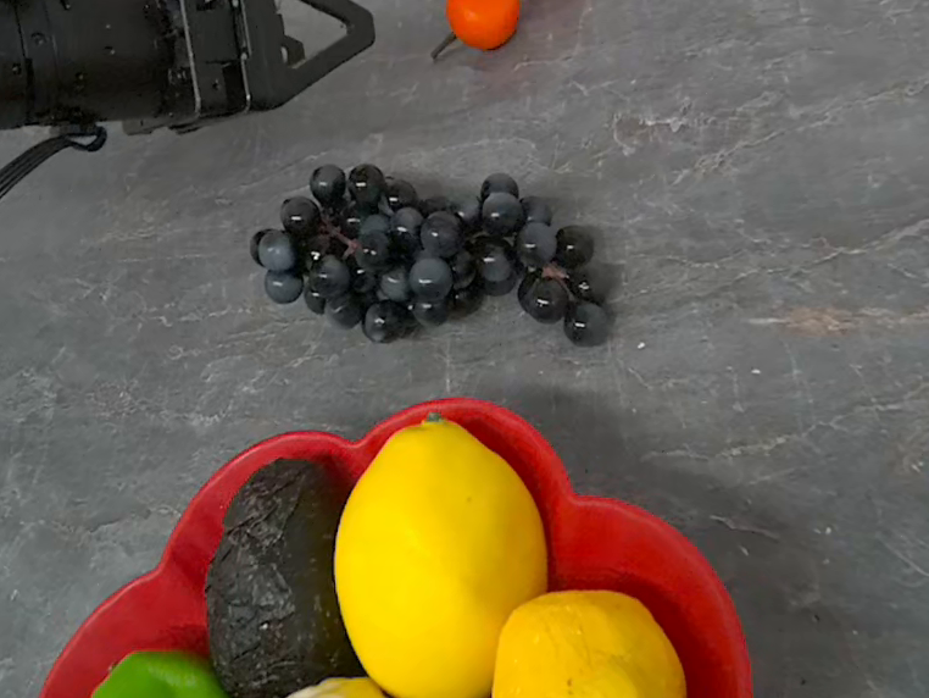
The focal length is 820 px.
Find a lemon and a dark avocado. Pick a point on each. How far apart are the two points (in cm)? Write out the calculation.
Lemon: at (438, 528), depth ≈ 24.8 cm
Dark avocado: at (276, 625), depth ≈ 26.8 cm
Gap in the image plane ≈ 6.4 cm
Depth gap = 26.8 - 24.8 = 2.0 cm
Straight-line distance = √(gap in the image plane² + depth gap²) = √(6.4² + 2.0²) = 6.7 cm
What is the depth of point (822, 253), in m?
0.335
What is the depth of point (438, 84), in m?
0.491
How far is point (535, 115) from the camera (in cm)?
44.5
